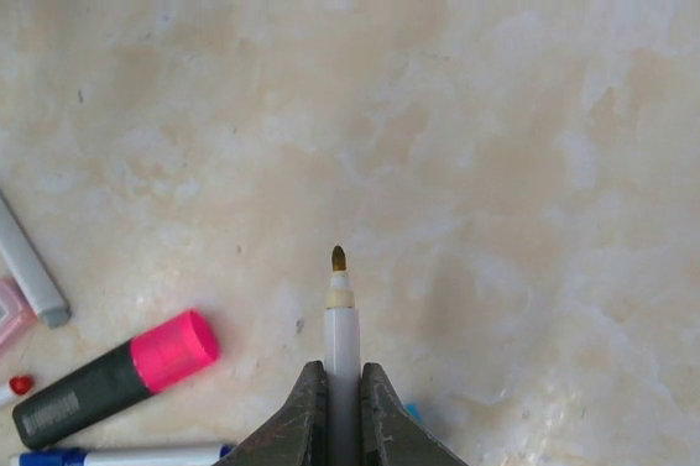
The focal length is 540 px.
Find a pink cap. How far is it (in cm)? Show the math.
Location: (176, 349)
Edge pixels: (136, 370), (212, 331)
Span in the image = √((212 − 136)² + (370 − 331)²) = 85 px
Physical span ≈ 3.6 cm
Distance from the camera = focal length × physical span ÷ span in the image = 540 × 3.6 ÷ 85 = 22.9 cm
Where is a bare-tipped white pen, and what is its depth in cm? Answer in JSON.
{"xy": [339, 315], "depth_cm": 13.4}
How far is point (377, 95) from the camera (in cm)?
23.0
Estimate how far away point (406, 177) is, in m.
0.227
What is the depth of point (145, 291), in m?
0.248
